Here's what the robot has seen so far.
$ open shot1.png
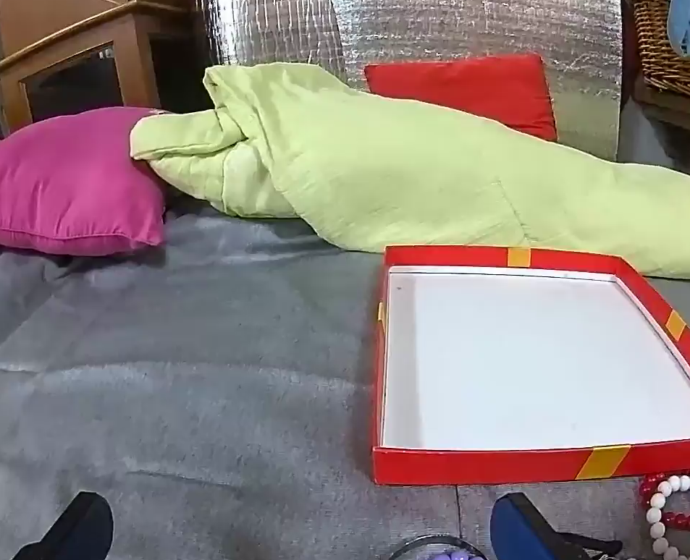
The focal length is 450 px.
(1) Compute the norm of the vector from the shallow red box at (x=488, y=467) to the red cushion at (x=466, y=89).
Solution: 88.2 centimeters.
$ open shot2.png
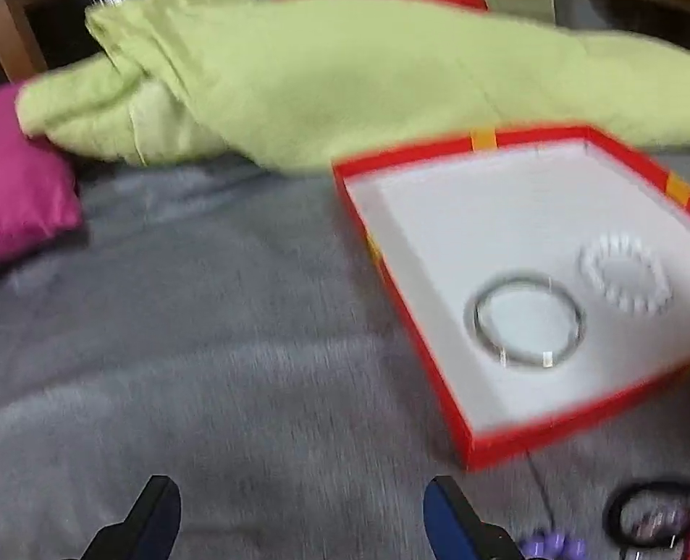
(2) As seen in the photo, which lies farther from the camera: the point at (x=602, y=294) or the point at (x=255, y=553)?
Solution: The point at (x=602, y=294).
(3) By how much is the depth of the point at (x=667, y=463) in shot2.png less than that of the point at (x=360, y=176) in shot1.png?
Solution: 31.5 centimeters.
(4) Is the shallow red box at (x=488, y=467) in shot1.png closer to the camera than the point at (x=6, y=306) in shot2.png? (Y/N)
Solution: Y.
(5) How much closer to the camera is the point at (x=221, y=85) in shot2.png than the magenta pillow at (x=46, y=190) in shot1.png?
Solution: 11.9 centimeters.
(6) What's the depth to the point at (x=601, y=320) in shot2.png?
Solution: 22.3 centimeters.
